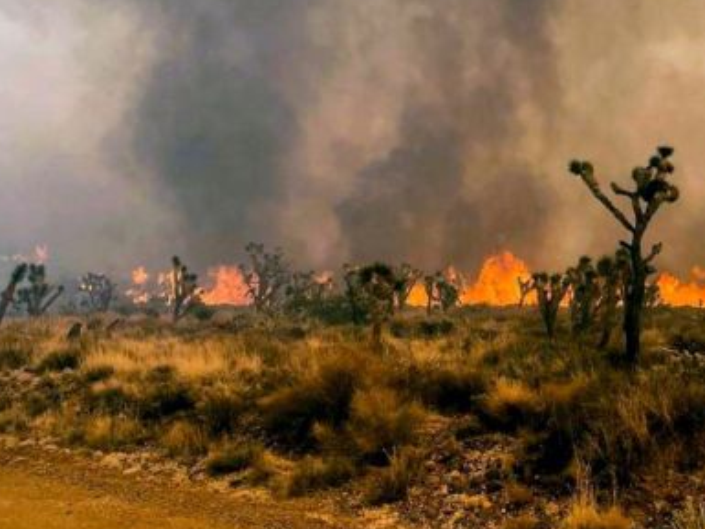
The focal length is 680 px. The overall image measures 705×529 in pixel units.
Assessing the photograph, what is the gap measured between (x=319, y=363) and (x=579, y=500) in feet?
23.1

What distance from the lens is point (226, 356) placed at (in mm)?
19710

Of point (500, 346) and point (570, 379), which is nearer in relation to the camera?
point (570, 379)

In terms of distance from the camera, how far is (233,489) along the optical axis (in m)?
11.0

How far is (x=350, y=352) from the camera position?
14.7 m

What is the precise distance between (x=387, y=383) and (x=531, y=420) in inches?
131

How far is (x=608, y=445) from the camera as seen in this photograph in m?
9.40

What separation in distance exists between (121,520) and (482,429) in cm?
572

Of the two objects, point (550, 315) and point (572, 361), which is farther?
point (550, 315)

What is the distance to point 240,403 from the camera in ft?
47.0

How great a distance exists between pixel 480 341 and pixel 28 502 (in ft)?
46.4

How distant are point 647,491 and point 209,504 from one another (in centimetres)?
613

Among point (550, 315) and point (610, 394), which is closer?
point (610, 394)

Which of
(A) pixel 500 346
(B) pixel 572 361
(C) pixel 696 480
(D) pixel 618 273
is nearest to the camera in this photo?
(C) pixel 696 480

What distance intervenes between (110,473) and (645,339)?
1667 centimetres

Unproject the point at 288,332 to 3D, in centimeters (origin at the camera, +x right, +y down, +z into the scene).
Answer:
(-348, 382, 3884)

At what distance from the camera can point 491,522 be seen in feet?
28.9

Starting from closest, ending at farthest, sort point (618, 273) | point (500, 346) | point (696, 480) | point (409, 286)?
1. point (696, 480)
2. point (500, 346)
3. point (618, 273)
4. point (409, 286)

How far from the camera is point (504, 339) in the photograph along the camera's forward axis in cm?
2065

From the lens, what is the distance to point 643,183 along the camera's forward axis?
1785 cm

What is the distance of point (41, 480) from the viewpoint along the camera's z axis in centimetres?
1174

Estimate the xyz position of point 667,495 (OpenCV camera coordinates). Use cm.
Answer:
(407, 298, 850)

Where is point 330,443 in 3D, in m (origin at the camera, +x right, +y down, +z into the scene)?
(-0.33, 3.06, 11.77)
